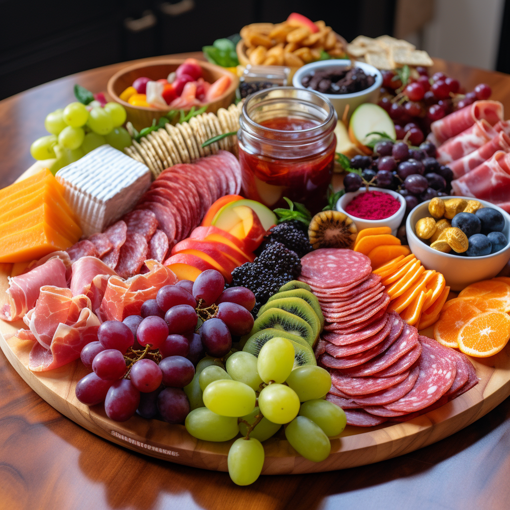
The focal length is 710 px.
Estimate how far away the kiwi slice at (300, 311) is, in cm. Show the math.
Edges: (267, 301), (322, 330)
True size ≈ 4.4 cm
Apparent size = √((322 − 267)² + (330 − 301)²) = 62 px
Depth = focal length × true size ÷ apparent size = 710 × 4.4 ÷ 62 = 50.4 cm
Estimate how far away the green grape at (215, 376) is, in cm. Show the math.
Edges: (200, 387), (230, 376)
True size ≈ 2.1 cm
Apparent size = √((230 − 200)² + (387 − 376)²) = 32 px
Depth = focal length × true size ÷ apparent size = 710 × 2.1 ÷ 32 = 46.6 cm
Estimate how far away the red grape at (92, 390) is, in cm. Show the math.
Edges: (95, 372), (80, 401)
True size ≈ 2.1 cm
Apparent size = √((95 − 80)² + (401 − 372)²) = 33 px
Depth = focal length × true size ÷ apparent size = 710 × 2.1 ÷ 33 = 45.2 cm
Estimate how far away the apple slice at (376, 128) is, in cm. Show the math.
Edges: (366, 102), (370, 154)
True size ≈ 5.2 cm
Apparent size = √((370 − 366)² + (154 − 102)²) = 52 px
Depth = focal length × true size ÷ apparent size = 710 × 5.2 ÷ 52 = 71.0 cm
